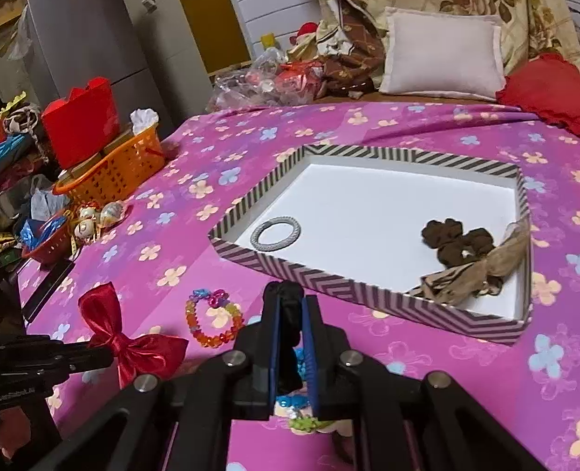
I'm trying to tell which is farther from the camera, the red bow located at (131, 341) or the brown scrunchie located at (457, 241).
The brown scrunchie
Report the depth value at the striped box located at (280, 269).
About 10.8 inches
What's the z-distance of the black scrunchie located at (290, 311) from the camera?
About 4.8 inches
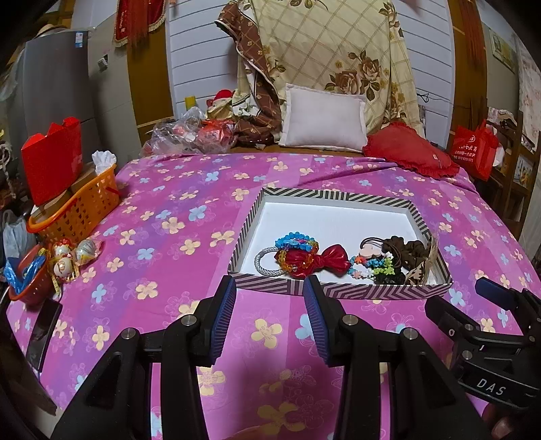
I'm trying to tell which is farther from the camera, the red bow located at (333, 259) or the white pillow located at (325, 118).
The white pillow
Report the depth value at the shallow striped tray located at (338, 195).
About 16.1 inches
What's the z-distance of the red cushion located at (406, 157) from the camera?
About 24.5 inches
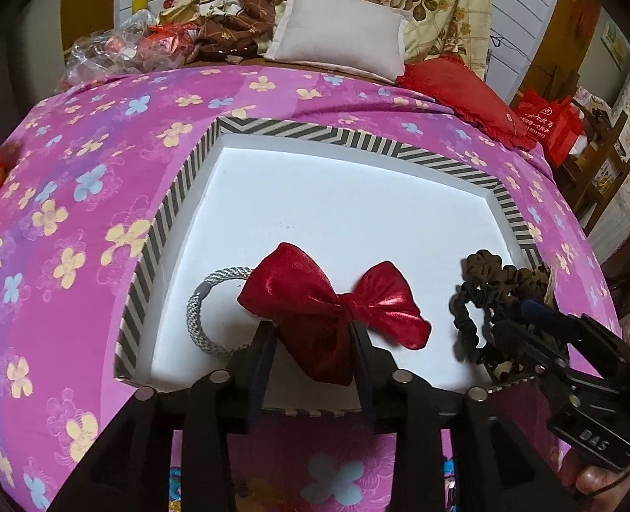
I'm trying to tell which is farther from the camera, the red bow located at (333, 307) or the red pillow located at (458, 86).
The red pillow
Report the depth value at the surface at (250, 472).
About 3.9 inches
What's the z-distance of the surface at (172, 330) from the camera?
About 5.2 inches
